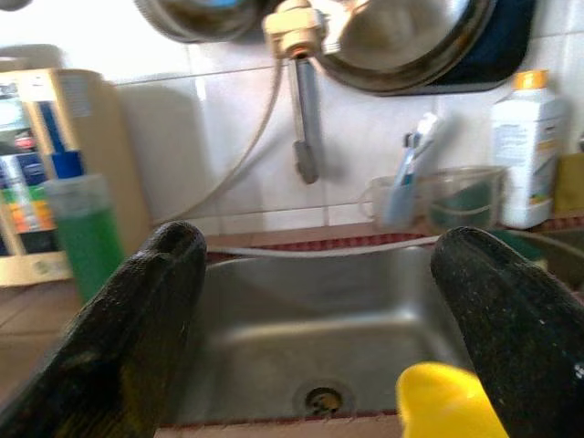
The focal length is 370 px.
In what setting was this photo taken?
A kitchen sink area
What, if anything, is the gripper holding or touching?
Possibly a yellow object by the right finger
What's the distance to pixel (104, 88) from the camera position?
50.4 cm
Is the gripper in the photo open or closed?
The gripper is open.
